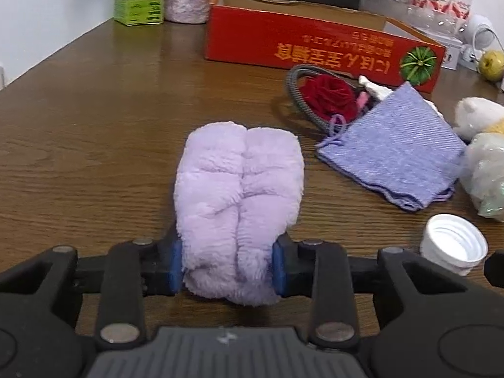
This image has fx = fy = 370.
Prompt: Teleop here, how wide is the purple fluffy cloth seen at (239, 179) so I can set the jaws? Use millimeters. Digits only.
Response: 44

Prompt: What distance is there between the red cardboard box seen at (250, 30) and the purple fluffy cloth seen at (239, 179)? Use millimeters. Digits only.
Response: 331

